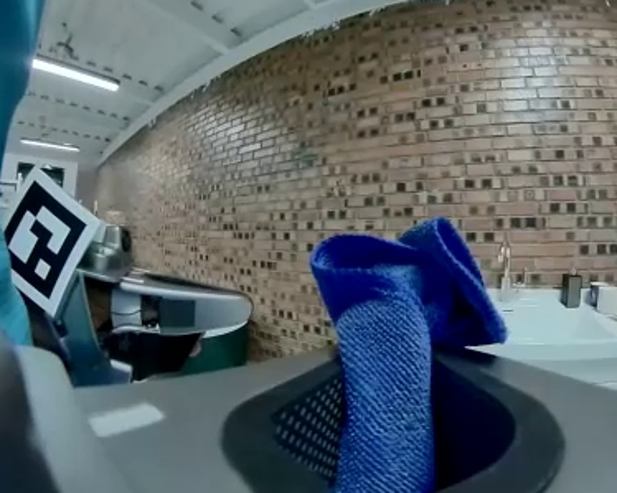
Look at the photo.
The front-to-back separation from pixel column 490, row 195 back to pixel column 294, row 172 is 65.5 centimetres.
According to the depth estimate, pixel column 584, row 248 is 60.2 centimetres from the camera.
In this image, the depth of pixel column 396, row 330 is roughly 8.1 centimetres.
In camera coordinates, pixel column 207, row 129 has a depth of 211.2 centimetres.
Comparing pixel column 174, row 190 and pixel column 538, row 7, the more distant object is pixel column 174, row 190.
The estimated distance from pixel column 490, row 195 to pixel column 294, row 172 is 109.6 centimetres.
